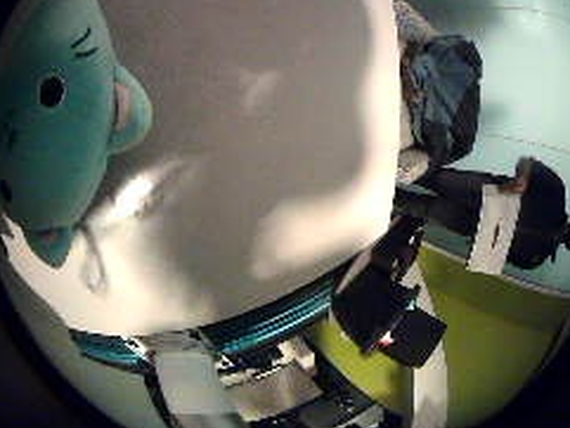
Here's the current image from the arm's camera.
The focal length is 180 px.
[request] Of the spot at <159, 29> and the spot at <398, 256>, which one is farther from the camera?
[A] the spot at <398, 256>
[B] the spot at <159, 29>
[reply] A
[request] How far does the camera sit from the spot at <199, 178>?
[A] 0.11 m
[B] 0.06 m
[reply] A
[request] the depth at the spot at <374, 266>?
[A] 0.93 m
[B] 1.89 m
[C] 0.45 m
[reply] A
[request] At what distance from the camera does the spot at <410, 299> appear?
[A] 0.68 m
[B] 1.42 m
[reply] A
